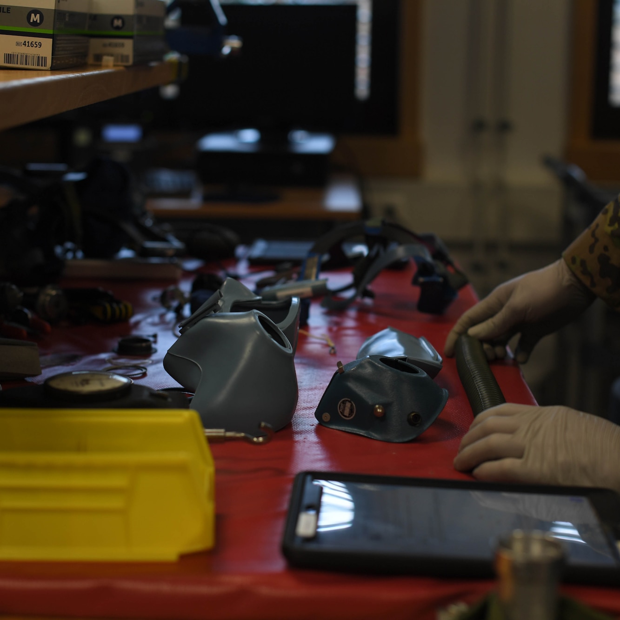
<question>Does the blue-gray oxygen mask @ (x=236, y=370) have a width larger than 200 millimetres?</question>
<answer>no</answer>
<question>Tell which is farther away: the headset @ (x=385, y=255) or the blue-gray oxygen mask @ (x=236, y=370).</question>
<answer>the headset</answer>
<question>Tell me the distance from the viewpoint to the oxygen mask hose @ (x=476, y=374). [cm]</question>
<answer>115.4 centimetres</answer>
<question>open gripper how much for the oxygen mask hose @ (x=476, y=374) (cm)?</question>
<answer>2.9 centimetres</answer>
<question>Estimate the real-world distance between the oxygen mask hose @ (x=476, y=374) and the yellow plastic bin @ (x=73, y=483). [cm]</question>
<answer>43.1 centimetres</answer>
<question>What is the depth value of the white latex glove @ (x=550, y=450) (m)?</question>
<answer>0.961 metres</answer>
